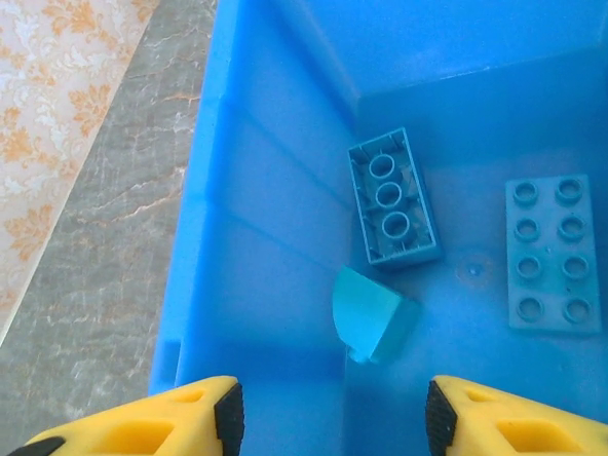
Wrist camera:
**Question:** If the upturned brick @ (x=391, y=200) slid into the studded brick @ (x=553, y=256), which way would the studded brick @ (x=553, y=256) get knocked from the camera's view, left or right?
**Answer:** right

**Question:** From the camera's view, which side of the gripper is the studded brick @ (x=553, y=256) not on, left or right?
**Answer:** left

